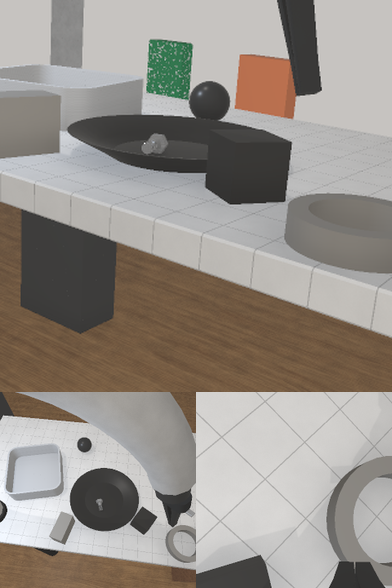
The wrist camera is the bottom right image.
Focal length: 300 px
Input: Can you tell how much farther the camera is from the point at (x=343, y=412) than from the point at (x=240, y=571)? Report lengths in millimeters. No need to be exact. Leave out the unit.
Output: 78
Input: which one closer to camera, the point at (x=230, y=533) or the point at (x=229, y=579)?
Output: point at (x=229, y=579)
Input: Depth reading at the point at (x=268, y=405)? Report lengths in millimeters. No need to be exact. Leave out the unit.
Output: 252
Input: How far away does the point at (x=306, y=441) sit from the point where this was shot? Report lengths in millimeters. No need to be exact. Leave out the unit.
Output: 255
